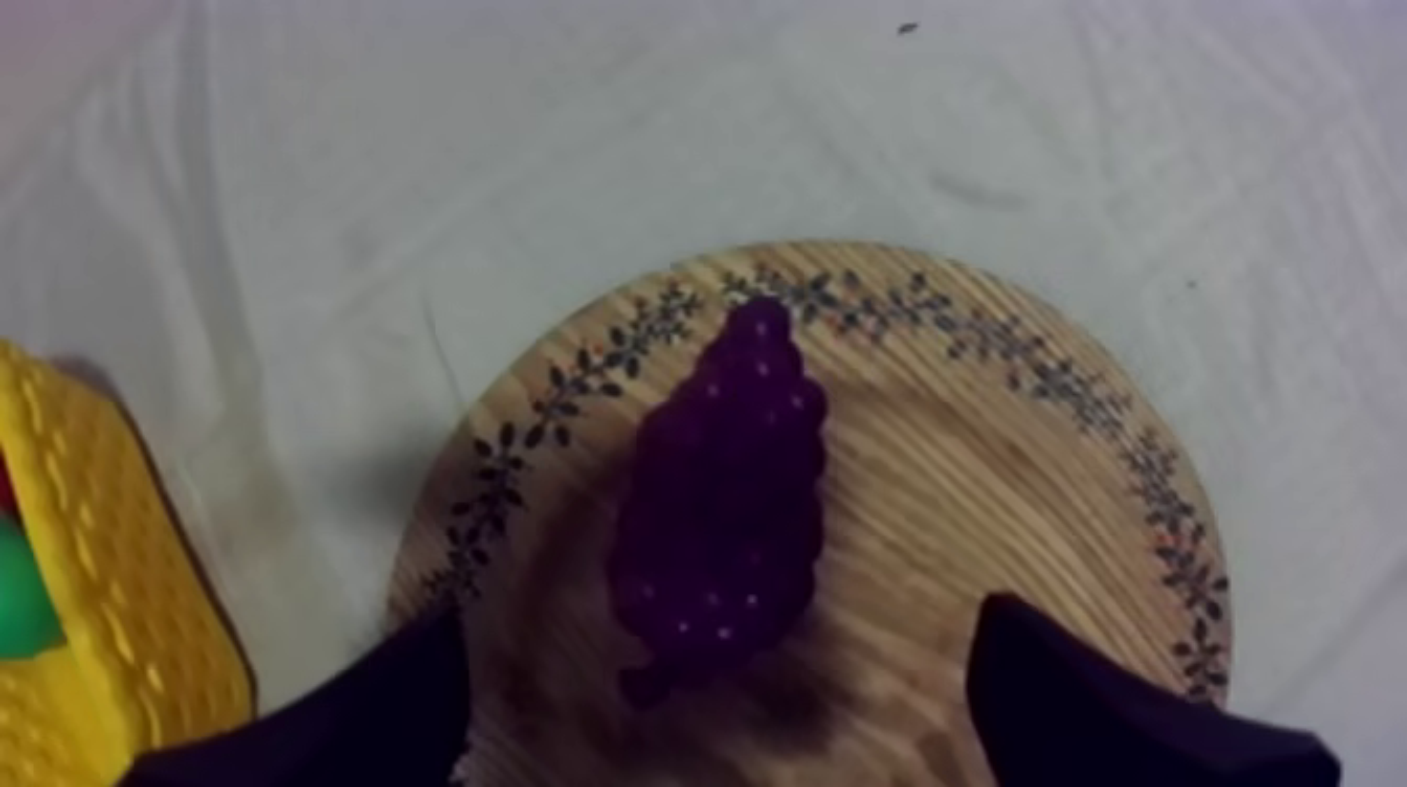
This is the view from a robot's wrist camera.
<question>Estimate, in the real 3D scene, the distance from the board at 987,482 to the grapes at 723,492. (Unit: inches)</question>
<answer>Approx. 3.8 inches.</answer>
